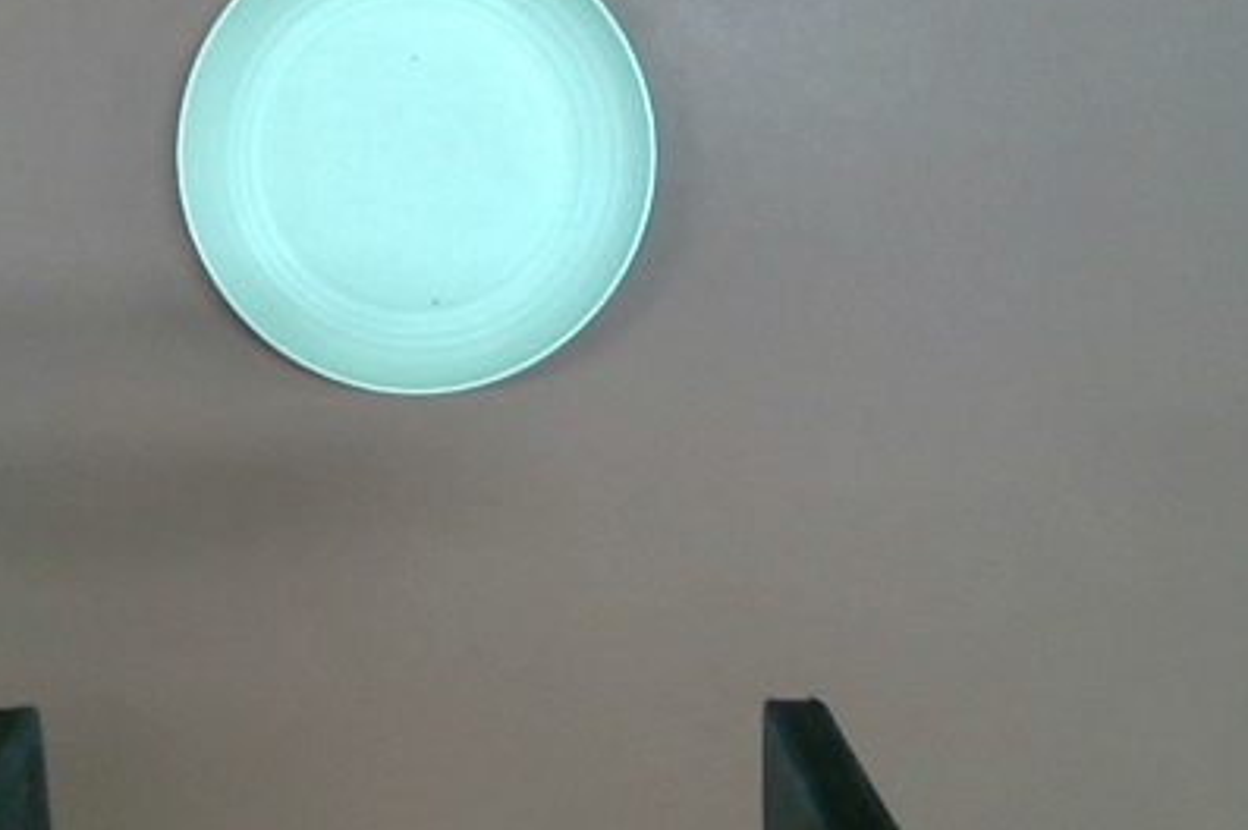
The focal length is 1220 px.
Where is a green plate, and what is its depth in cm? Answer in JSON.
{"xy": [416, 155], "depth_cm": 58.9}
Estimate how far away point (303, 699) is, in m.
0.622
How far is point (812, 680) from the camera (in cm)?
62.8
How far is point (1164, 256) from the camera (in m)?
0.608
